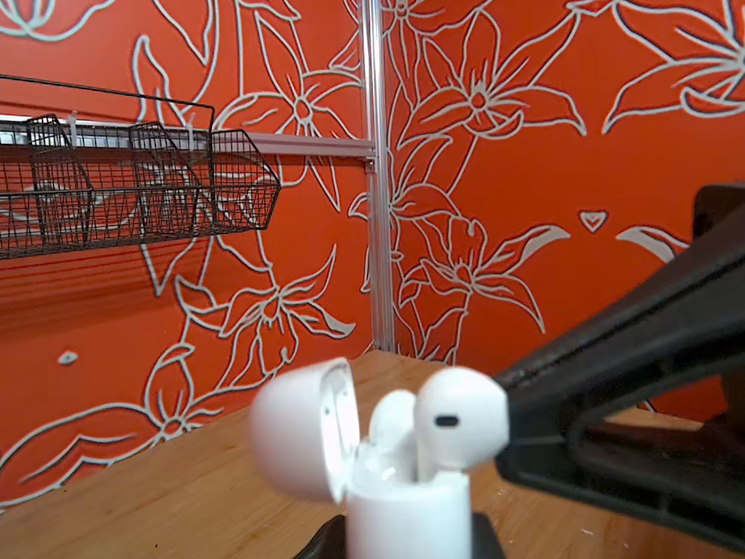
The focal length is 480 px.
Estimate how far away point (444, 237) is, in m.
0.96
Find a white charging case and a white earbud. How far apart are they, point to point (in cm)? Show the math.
White charging case: at (405, 519), depth ~ 7.1 cm
White earbud: at (462, 402), depth ~ 8.1 cm
Offset across the image ~ 1.7 cm
Depth offset = 8.1 - 7.1 = 1.0 cm
Straight-line distance = sqrt(offset across the image**2 + depth offset**2) = sqrt(1.7**2 + 1.0**2) = 2.0 cm
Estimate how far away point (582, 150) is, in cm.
77.6
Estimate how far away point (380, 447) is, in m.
0.09
